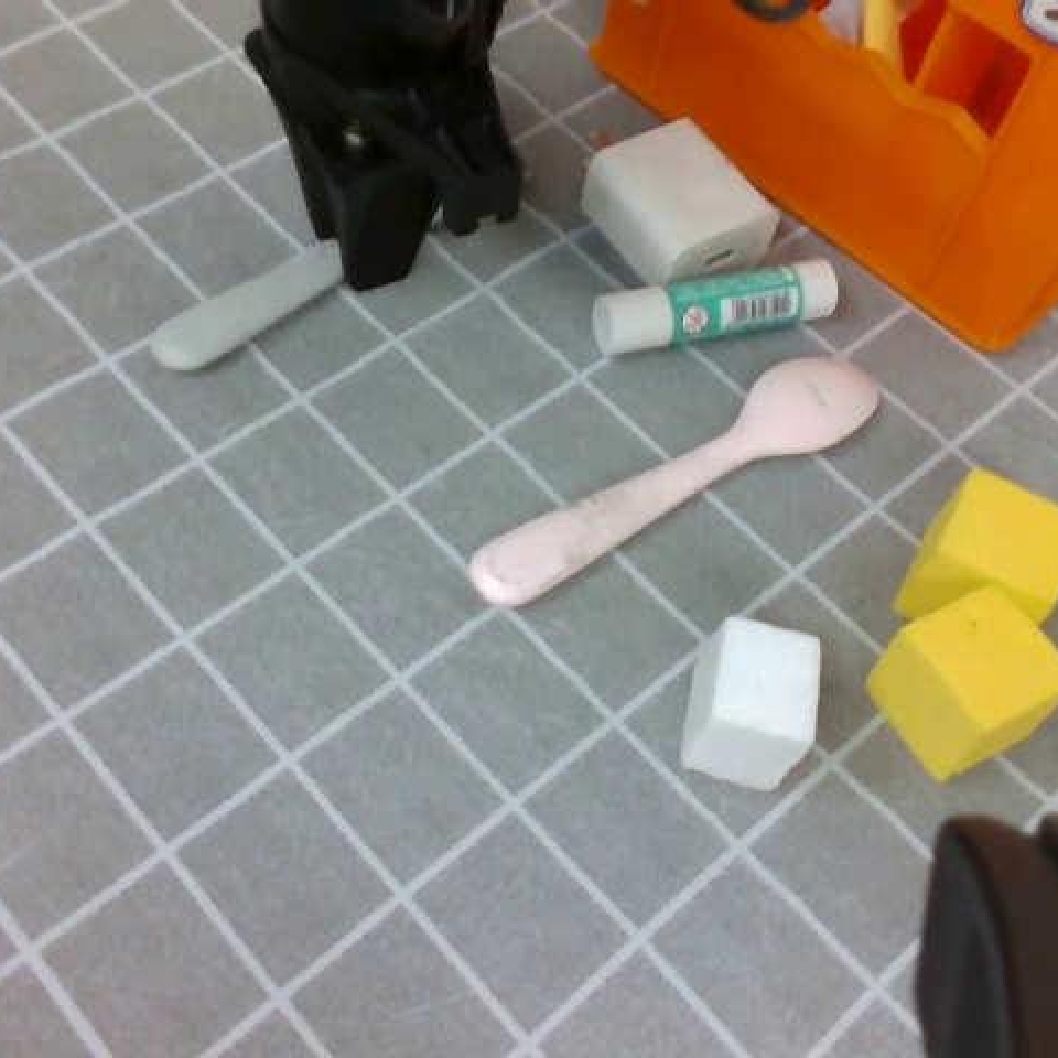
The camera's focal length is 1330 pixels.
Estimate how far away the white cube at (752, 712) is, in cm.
38.0
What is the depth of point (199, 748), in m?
0.37
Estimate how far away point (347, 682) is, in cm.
38.5
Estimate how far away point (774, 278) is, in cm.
45.8
